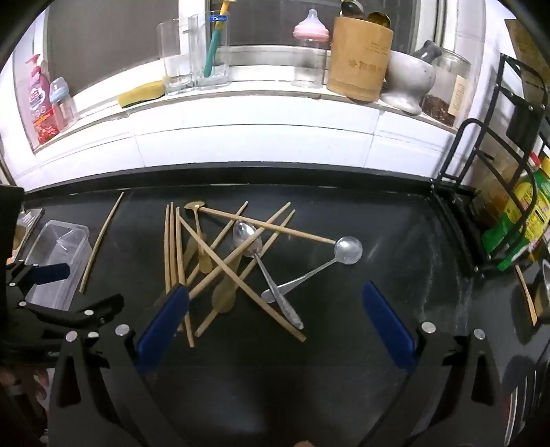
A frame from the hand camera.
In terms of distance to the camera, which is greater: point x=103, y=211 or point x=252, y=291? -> point x=103, y=211
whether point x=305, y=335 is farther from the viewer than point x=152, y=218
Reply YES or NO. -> NO
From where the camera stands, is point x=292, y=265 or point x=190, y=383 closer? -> point x=190, y=383
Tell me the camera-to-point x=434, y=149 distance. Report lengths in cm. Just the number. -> 32.9
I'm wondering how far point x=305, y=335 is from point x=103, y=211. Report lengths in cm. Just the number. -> 44.5
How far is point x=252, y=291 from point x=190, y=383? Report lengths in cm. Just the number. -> 13.9
